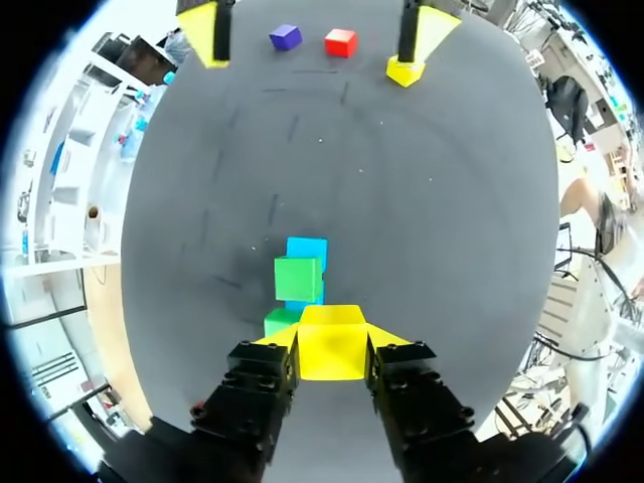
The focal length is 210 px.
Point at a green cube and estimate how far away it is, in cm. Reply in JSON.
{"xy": [298, 276], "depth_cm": 14.5}
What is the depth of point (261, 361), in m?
0.064
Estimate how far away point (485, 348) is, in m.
0.189
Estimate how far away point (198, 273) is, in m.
0.217
